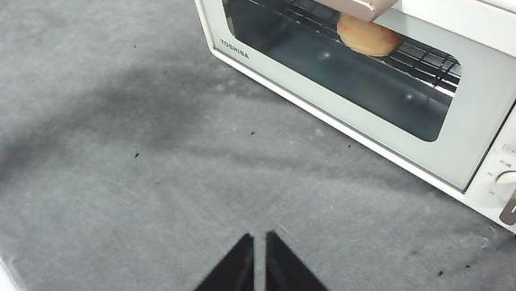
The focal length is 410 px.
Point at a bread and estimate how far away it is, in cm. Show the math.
Position in the image: (368, 38)
Opposite edges: (337, 26), (395, 48)
Span in the image = √((395 - 337)² + (48 - 26)²) = 62 px
Real span ≈ 4.8 cm
Distance from the camera = focal length × real span / span in the image = 410 × 4.8 / 62 = 31.7 cm
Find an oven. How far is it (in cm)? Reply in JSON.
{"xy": [300, 11], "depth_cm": 47.4}
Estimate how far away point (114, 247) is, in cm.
36.6
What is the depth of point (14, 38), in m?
0.56
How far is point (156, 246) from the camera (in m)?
0.36
